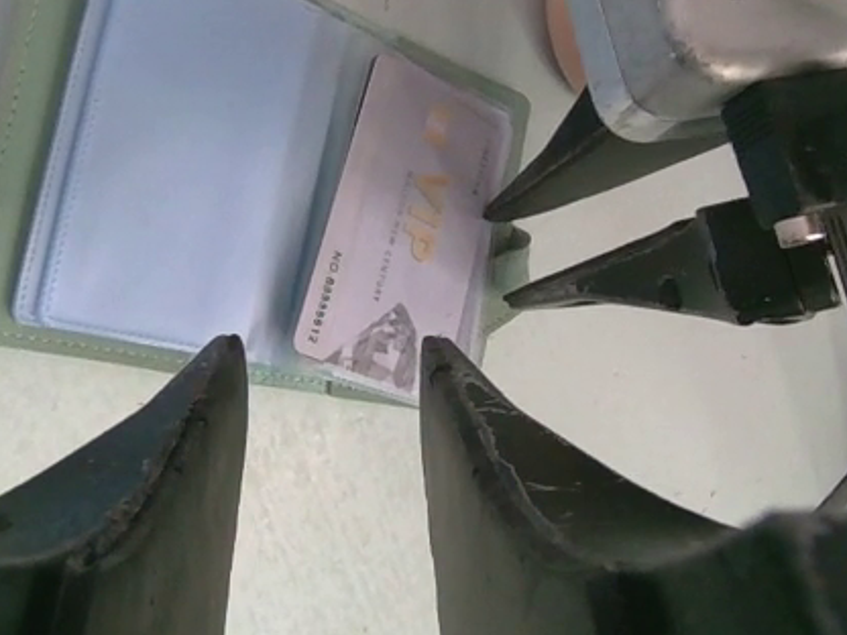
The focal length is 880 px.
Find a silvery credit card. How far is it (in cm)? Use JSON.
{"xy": [398, 269], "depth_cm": 24.4}
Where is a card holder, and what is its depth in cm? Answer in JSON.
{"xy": [165, 155], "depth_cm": 21.3}
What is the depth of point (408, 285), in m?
0.25
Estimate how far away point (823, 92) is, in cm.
9.8
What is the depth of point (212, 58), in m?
0.22
